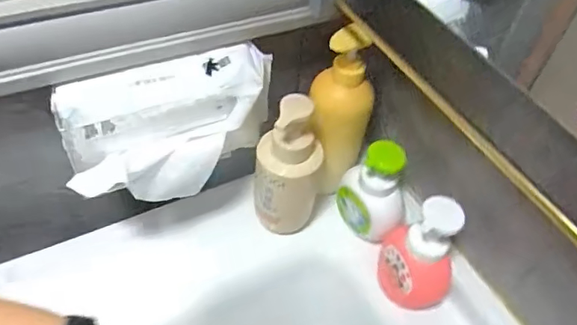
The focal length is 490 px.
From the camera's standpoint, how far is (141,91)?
49.3 centimetres

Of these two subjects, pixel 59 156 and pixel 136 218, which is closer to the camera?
pixel 59 156

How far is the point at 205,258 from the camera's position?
63.7 cm

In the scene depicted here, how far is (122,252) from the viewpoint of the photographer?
2.036 feet

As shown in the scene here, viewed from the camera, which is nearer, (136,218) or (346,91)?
(346,91)

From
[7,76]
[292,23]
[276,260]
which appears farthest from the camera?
[276,260]

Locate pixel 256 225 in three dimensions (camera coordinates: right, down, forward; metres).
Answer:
(-0.042, 0.083, 0.647)

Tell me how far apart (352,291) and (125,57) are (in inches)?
15.06

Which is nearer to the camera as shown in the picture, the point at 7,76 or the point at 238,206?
the point at 7,76

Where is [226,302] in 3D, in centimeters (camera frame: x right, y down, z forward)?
(-8.0, 18.0, 62.8)

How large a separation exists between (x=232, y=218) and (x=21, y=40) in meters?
0.328

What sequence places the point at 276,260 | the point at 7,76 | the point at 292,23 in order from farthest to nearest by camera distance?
the point at 276,260
the point at 292,23
the point at 7,76

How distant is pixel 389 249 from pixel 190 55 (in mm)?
313

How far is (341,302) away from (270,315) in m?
0.093

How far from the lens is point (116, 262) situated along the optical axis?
2.022 feet

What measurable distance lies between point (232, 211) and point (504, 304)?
0.349 m

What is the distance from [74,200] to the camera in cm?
60.9

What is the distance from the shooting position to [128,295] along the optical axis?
2.020ft

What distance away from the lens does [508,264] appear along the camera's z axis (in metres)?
0.545

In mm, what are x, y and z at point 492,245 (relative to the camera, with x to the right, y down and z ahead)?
(232, 94, 555)

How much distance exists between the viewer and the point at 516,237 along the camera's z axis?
20.98 inches

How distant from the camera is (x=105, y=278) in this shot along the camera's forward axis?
612mm

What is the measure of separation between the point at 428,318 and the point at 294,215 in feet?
0.680
